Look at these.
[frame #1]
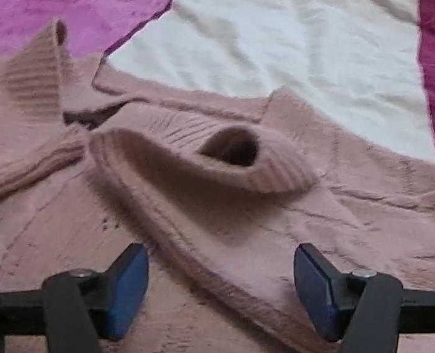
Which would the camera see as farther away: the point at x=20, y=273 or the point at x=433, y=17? the point at x=433, y=17
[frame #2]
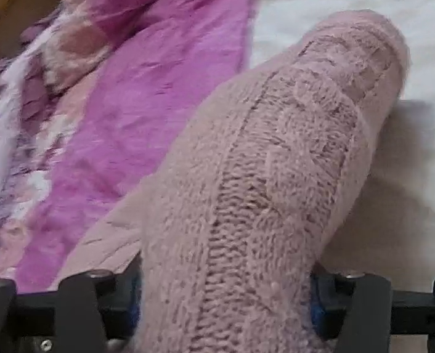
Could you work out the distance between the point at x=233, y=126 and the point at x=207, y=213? around 31 mm
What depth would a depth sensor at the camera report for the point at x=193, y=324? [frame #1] around 138 mm
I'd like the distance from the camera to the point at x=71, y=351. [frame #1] around 67 mm
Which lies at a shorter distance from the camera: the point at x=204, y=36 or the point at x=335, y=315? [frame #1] the point at x=335, y=315
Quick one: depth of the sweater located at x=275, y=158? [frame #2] around 123 mm
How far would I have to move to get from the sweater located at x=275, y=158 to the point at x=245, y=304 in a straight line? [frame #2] around 43 mm
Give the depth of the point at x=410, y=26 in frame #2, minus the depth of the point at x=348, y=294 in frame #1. 195 mm
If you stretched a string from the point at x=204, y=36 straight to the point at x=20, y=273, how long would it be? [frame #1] around 324 mm
